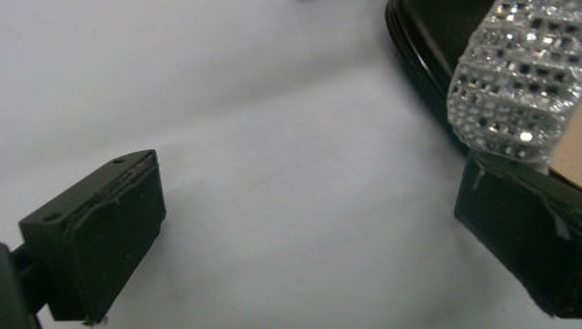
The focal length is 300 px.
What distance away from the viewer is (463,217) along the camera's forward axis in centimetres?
8.6

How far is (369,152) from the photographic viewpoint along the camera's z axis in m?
0.117

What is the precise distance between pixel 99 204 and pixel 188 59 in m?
0.086

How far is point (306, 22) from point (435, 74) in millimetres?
62

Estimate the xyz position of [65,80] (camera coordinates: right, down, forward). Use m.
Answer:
(-0.095, -0.036, 0.124)

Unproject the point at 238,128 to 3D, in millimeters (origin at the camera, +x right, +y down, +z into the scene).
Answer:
(-21, -15, 120)

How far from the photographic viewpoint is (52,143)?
0.115 metres

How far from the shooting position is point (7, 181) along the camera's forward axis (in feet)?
0.365

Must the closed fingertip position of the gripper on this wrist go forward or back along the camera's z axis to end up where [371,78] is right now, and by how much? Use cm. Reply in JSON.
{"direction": "forward", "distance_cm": 2.1}

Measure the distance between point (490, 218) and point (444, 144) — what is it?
0.163ft

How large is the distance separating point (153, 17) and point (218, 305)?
0.129m

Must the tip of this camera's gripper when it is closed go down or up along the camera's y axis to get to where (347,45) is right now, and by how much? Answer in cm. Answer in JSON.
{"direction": "up", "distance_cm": 4.9}

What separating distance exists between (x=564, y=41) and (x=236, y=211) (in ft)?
0.366

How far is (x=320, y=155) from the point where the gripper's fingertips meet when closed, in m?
0.011

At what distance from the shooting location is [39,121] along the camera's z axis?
0.387 feet

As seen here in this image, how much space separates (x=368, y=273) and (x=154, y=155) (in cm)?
7.8

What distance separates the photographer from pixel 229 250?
103 mm

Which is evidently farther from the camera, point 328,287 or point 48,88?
point 48,88

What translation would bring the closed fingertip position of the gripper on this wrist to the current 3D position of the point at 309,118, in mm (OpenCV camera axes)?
(3, -14, 14)

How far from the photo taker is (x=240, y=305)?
0.097 meters

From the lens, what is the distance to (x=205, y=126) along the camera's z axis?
0.120 meters

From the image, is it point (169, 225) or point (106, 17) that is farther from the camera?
point (106, 17)

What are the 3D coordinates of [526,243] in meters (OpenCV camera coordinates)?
(0.053, 0.018, 0.067)

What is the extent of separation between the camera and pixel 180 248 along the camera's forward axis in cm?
10.3

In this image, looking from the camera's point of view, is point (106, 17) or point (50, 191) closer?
point (50, 191)
